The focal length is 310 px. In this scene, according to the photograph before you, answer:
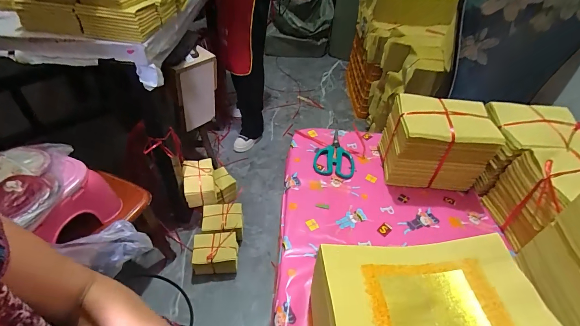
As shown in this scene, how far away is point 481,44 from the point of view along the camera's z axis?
3.441 feet

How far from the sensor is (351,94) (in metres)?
2.242

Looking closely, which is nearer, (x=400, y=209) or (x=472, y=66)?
(x=400, y=209)

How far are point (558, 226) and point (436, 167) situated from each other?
21.4cm

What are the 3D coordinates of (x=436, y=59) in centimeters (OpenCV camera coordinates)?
(64.0, -45.3, 134.1)

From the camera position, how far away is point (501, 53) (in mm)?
1089

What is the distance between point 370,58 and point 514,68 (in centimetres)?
74.5

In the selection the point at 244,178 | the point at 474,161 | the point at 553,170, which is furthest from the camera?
the point at 244,178

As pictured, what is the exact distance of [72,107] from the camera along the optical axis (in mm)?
1833

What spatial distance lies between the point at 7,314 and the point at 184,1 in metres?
1.056

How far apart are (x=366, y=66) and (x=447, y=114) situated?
132.5 cm

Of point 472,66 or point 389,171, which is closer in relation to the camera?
point 389,171

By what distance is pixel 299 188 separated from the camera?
0.584 metres

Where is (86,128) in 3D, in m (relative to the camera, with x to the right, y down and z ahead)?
(-1.240, -0.212, 1.880)

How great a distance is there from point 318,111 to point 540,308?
1663mm

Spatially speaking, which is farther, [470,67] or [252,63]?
[252,63]

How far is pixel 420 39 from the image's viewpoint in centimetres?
138.6

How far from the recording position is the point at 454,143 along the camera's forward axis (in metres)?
0.521

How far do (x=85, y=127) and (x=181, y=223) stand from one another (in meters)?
1.029

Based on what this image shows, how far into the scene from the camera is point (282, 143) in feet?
5.677

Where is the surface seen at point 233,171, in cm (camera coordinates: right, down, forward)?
(-29.6, 4.4, 161.3)

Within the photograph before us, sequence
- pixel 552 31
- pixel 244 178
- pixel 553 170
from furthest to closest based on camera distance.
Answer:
pixel 244 178 → pixel 552 31 → pixel 553 170

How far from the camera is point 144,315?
0.301 m
